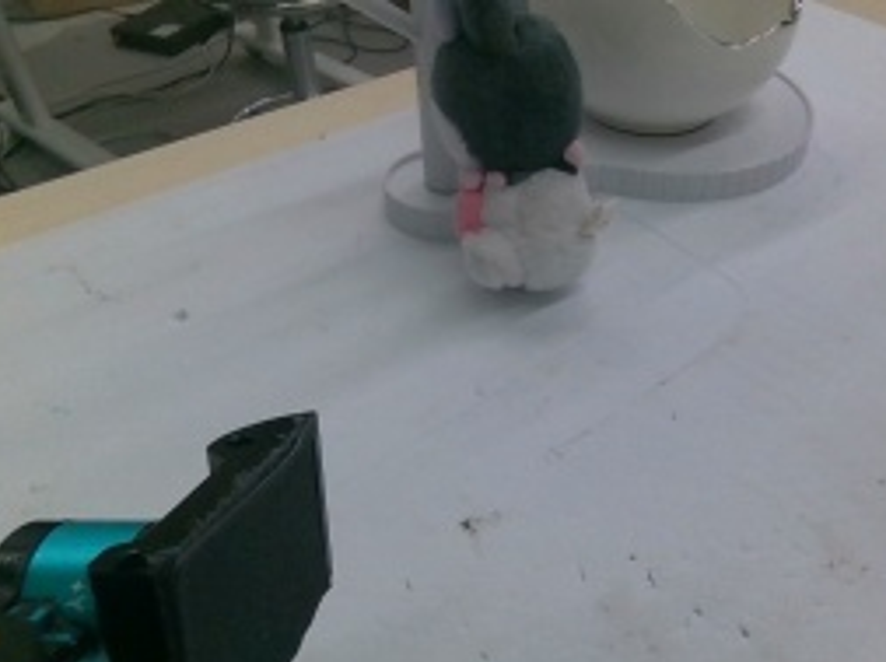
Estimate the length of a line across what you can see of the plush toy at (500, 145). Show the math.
Physical size: about 4.5 cm
Endpoints: (457, 153), (578, 132)
Size in pixels = sqrt((578 - 457)^2 + (153 - 132)^2) = 123 px
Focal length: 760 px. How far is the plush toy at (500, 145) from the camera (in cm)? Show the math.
Depth = focal length * physical size / size in pixels = 760 * 4.5 / 123 = 27.8 cm
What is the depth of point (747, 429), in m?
0.273
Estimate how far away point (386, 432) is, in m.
0.265
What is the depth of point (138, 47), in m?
1.933
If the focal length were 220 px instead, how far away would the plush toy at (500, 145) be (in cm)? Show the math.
Depth = focal length * physical size / size in pixels = 220 * 4.5 / 123 = 8.0 cm
